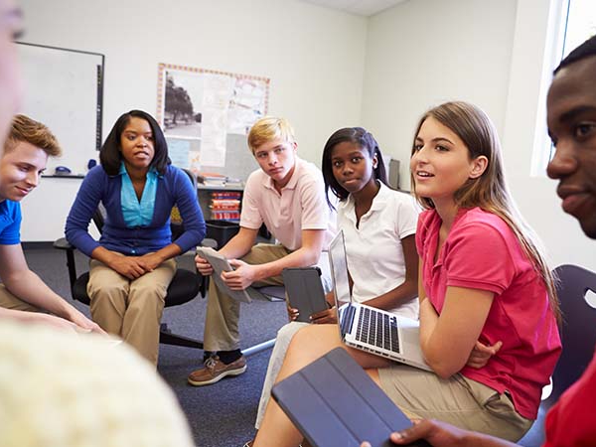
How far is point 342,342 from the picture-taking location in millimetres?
1326

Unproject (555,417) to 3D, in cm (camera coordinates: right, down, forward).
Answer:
(30, 23, 56)

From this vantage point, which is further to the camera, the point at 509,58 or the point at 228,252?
the point at 509,58

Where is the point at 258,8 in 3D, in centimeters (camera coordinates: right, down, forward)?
(-39, -214, 484)

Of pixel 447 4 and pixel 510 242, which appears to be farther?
pixel 447 4

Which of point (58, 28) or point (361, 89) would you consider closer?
point (58, 28)

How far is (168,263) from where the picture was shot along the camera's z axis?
7.45 ft

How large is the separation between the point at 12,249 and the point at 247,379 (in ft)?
3.80

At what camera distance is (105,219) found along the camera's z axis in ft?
7.73

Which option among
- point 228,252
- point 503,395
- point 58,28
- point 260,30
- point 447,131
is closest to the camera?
point 503,395

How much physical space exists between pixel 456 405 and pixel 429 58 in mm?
3897

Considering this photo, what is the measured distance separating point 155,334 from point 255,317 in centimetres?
118

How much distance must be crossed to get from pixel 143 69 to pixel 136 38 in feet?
0.88

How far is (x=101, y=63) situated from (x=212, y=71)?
38.7 inches

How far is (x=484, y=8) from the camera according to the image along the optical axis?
3786 millimetres

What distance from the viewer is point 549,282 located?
1.14 m

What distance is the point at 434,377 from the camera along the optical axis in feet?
3.85

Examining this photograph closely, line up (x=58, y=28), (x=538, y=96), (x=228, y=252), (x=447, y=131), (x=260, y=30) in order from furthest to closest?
(x=260, y=30)
(x=58, y=28)
(x=538, y=96)
(x=228, y=252)
(x=447, y=131)

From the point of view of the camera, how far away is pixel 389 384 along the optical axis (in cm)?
119

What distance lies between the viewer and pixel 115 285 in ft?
6.68

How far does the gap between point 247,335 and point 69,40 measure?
10.1 ft

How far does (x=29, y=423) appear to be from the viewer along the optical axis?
0.67 feet

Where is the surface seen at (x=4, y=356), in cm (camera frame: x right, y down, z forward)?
(-13, 6, 22)
